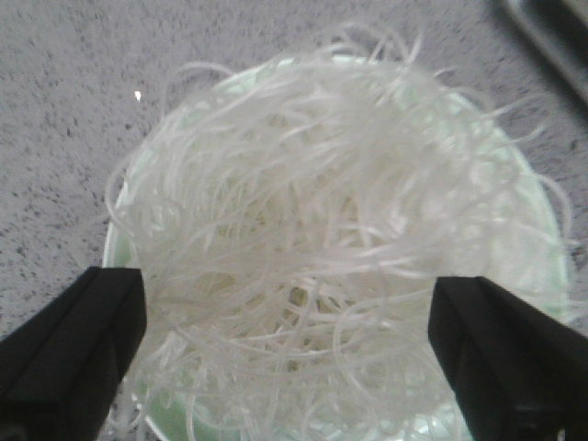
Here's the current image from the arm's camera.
From where this photo was taken, how far away is the plate at [541, 231] in cm? A rough figure will do. Don't use digits. Nineteen centimetres
From where this photo was taken, how far away is the spot at pixel [358, 28] in cm? A rough figure will do. Don't use digits. Twenty-three centimetres
From where this photo was taken, how far away is the spot at pixel [471, 376] in cm? A rough figure will do. Don't use digits. Eight centimetres
